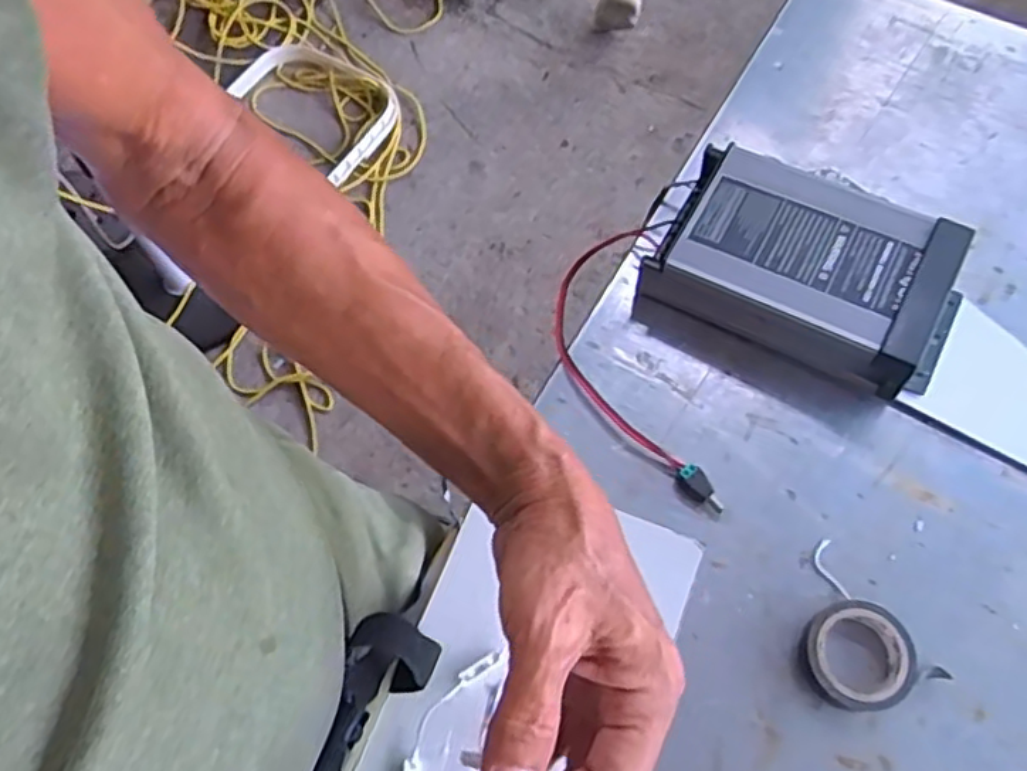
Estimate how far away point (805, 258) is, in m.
0.496
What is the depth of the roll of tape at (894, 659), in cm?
44.0
